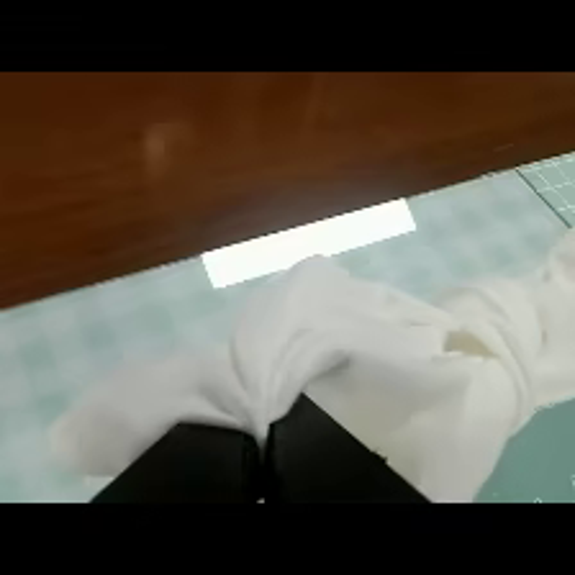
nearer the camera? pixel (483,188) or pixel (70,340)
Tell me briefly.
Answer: pixel (70,340)
